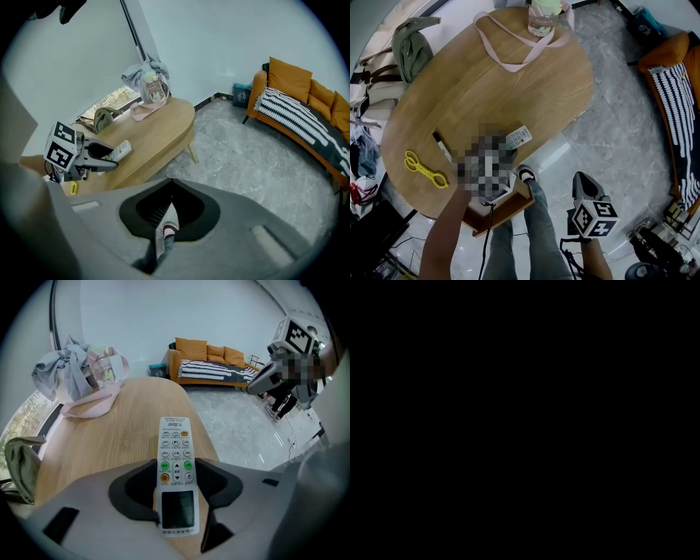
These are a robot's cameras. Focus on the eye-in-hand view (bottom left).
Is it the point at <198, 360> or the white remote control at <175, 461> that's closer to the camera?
the white remote control at <175, 461>
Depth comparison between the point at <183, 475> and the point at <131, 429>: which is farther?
the point at <131, 429>
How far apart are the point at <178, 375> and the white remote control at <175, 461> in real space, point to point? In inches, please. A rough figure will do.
approx. 38 in
